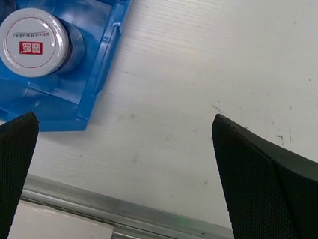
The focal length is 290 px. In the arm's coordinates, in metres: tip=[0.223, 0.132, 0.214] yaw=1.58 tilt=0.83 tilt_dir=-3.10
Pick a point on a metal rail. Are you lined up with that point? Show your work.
Metal rail: pixel (143, 213)
Spot straight below the gripper: (137, 90)
Offset right in the picture ~ 0.010 m
Offset up in the picture ~ -0.157 m
Picture right, in the arm's axes = (cos(yaw), sin(yaw)) = (cos(1.58), sin(1.58)) = (-0.009, 1.000)
Picture up, in the arm's axes = (-sin(yaw), cos(yaw)) = (-1.000, -0.009)
Move = offset right * picture right + offset up * picture up = 0.010 * (-0.009, 1.000) + (-0.157) * (-1.000, -0.009) = (0.157, 0.011) m
Target = tip + move = (0.223, 0.132) + (0.157, 0.011) = (0.380, 0.143) m
Distance to move = sqrt(0.157**2 + 0.011**2) = 0.157 m
Lined up (within 0.02 m)? 0.157 >= 0.02, so no
